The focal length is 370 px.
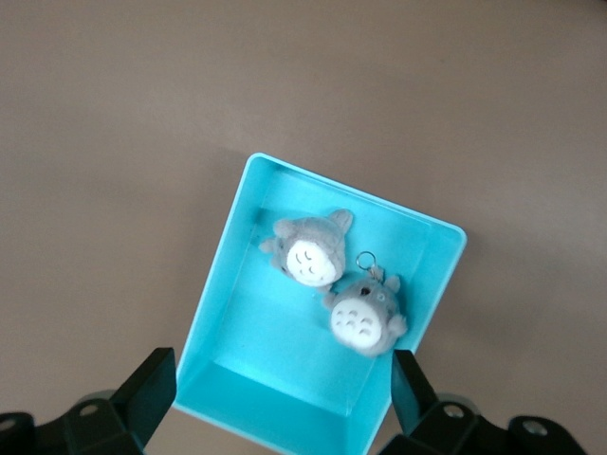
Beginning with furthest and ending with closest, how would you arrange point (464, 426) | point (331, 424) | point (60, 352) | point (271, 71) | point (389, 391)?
point (60, 352), point (331, 424), point (271, 71), point (389, 391), point (464, 426)

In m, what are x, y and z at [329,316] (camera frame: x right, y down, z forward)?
(0.032, 0.117, 0.509)

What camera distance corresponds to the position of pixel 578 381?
0.484 m

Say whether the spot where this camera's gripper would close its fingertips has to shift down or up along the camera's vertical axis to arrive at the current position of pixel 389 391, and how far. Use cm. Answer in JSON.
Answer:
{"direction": "down", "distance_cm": 12.4}

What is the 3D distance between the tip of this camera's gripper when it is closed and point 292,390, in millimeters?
403

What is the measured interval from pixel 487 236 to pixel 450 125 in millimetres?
149

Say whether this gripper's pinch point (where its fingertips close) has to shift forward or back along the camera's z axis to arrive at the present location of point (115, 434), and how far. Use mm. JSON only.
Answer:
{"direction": "back", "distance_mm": 75}

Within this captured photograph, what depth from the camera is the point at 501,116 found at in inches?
17.68

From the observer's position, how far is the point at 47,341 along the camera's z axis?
22.33 inches

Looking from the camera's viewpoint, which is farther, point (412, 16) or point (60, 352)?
point (60, 352)

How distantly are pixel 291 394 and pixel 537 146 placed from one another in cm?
46.7

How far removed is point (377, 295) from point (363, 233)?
9.2 centimetres

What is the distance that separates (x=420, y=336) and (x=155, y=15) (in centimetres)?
51.9

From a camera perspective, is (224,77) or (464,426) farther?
(224,77)

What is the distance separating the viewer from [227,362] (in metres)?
0.537

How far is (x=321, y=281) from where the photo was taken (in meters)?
0.443

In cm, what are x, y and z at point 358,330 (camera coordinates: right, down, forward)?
(5.9, 11.3, 41.9)

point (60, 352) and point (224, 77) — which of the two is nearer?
point (224, 77)

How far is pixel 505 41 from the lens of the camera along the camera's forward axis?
437 mm

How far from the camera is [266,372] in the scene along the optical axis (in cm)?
53.2

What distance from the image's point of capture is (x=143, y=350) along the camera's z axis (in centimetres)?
55.1

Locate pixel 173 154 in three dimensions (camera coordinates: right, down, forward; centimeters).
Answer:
(-18.3, -10.6, 50.2)

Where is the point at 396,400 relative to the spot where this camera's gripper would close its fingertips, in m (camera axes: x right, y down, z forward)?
(0.045, 0.003, -0.023)

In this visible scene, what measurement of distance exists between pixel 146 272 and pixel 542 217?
54.0 centimetres

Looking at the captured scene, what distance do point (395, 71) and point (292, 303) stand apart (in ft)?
1.090

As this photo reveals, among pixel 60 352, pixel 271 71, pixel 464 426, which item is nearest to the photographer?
pixel 464 426

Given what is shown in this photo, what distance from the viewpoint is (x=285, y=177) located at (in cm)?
48.9
